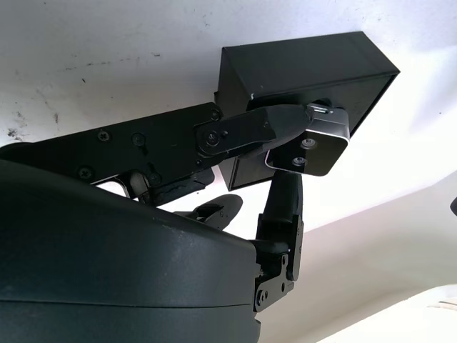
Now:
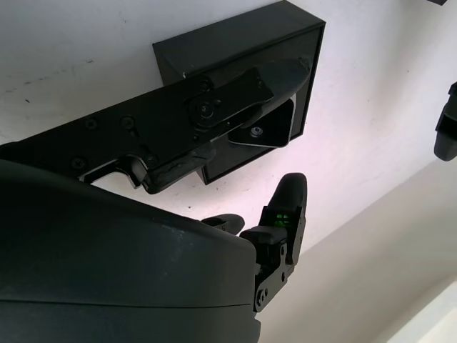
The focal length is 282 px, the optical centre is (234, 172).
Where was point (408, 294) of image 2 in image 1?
[362, 298]
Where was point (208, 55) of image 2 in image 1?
[280, 82]
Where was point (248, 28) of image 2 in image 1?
[323, 59]
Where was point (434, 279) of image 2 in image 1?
[389, 290]
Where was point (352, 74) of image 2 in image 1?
[390, 105]
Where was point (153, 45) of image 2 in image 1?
[223, 49]
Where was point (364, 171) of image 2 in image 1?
[362, 186]
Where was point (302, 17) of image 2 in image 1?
[378, 60]
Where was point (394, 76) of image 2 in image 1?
[426, 112]
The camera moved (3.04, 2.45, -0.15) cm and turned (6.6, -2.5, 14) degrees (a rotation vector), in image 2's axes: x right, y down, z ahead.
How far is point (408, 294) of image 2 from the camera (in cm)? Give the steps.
Same point in image 1: (362, 298)
Lens distortion: small
Without the rotation = (362, 298) rotated by (-6.6, 2.5, -14) degrees = (418, 302)
Disparity in x = 418 - 408 = 10 px
Pixels from centre = 418 - 234 = 184 px
Depth = (focal length * move right - pixels from centre * move ahead) / disparity = (282 * 3.04 - 184 * (-0.15)) / 10 = (857.28 - (-27.6)) / 10 = 884.88 / 10 = 88.5 cm
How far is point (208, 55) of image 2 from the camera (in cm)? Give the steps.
Same point in image 1: (280, 82)
Lens distortion: small
Without the rotation = (280, 82) rotated by (-6.6, 2.5, -14) degrees = (272, 106)
Disparity in x = 272 - 208 = 64 px
Pixels from centre = 272 - 234 = 38 px
Depth = (focal length * move right - pixels from centre * move ahead) / disparity = (282 * 3.04 - 38 * (-0.15)) / 64 = (857.28 - (-5.7)) / 64 = 862.98 / 64 = 13.5 cm
